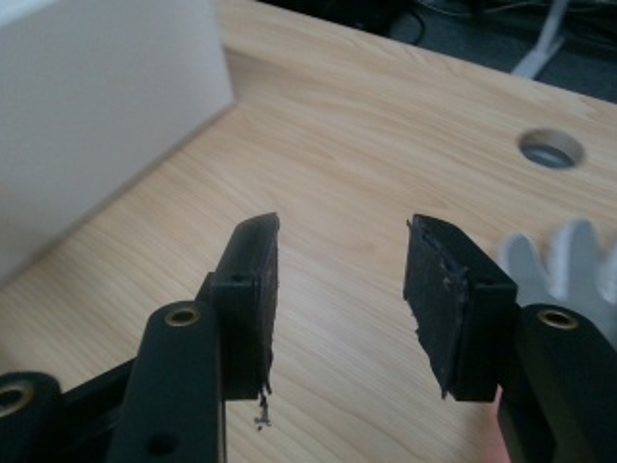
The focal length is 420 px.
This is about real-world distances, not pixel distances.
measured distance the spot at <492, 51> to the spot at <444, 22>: 26 centimetres
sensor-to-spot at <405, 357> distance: 24 centimetres
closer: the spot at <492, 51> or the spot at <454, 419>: the spot at <454, 419>
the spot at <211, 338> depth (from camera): 6 centimetres
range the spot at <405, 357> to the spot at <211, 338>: 20 centimetres
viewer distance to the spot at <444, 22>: 164 centimetres
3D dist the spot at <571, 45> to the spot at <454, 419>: 169 centimetres
